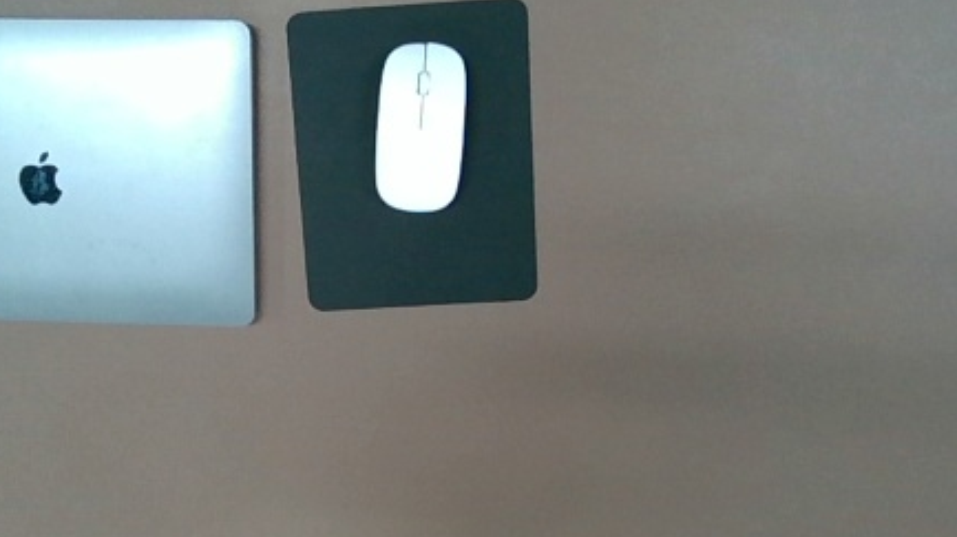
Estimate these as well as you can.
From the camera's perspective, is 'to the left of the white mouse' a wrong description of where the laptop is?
no
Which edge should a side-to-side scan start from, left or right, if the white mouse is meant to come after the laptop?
left
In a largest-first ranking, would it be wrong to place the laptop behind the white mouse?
yes
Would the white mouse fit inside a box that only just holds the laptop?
yes
